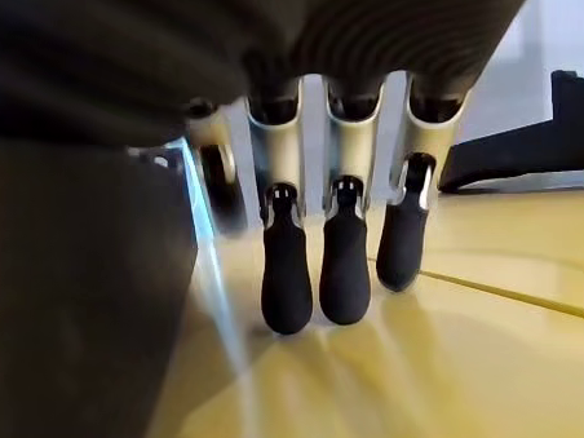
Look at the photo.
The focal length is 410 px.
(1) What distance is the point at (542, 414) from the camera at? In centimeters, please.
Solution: 6.0 centimeters.
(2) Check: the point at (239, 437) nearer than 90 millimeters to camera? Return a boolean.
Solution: True
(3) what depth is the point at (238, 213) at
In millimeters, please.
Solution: 112 millimeters.
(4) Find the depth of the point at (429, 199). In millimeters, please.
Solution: 106 millimeters.
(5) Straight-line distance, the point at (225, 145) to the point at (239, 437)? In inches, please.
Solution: 2.4 inches.
